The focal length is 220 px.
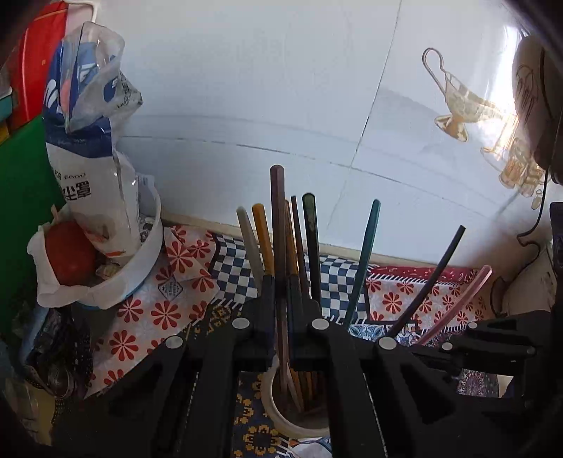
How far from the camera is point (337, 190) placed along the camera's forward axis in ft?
0.808

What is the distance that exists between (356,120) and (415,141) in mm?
70

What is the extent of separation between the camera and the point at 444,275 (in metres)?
0.314

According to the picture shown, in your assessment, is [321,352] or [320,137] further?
[320,137]

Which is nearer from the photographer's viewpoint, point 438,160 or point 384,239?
point 438,160

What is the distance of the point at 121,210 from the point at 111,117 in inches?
3.34

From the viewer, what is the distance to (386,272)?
12.70 inches

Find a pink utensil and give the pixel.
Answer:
[461,299]

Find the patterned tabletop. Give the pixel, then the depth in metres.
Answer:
(150, 314), 0.230 metres

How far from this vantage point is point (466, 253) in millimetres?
286

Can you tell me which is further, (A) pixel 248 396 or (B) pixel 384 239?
(B) pixel 384 239

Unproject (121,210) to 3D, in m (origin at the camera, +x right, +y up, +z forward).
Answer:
(-0.144, 0.015, 0.156)

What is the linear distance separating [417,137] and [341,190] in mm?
108

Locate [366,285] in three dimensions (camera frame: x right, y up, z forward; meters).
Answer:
(0.137, -0.094, 0.323)

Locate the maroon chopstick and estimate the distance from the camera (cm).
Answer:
(278, 211), 11.7 cm

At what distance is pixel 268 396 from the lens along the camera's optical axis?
131mm

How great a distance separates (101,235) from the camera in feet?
0.507

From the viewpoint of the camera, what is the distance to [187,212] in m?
0.302

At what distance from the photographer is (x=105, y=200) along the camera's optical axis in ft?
0.457

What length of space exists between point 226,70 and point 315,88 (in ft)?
0.281

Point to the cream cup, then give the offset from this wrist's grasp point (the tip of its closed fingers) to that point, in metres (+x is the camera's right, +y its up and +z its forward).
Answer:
(271,402), offset (-0.008, -0.101, -0.003)

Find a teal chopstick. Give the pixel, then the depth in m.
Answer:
(366, 254), 0.145 m
